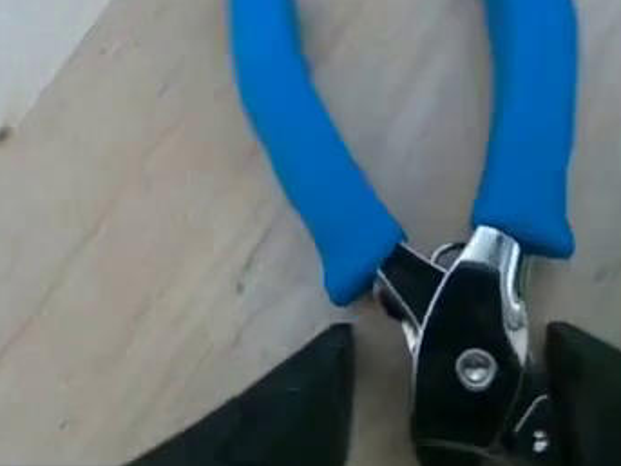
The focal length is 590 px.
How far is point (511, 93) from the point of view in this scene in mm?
89

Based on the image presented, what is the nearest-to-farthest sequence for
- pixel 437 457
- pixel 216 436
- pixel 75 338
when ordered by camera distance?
pixel 216 436, pixel 437 457, pixel 75 338

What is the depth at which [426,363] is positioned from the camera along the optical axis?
0.088 metres

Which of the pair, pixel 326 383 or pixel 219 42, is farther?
pixel 219 42

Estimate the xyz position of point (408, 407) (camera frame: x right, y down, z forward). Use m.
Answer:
(0.017, 0.029, 0.096)

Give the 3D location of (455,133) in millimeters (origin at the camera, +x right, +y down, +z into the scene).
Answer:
(26, -18, 101)

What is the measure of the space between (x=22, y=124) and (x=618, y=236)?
109 millimetres

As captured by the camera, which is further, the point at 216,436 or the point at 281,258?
the point at 281,258

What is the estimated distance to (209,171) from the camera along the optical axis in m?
0.109

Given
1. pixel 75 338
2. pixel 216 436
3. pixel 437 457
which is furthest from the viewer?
pixel 75 338

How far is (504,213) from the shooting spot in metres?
0.087

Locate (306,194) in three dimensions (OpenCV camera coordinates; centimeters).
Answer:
(0.0, -0.6, 9.5)

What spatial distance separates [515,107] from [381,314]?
0.041 m

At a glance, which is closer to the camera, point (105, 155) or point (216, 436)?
point (216, 436)

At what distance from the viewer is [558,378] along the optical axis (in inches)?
3.60

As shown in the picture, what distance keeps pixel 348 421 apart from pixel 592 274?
0.048 meters

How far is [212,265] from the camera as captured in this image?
0.352 ft

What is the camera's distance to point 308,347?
9.5cm

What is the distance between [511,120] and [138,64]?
6.9 centimetres

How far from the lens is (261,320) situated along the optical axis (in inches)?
4.10

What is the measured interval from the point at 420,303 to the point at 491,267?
0.48 inches

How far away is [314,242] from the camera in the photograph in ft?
0.314

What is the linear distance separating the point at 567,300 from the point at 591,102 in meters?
0.034
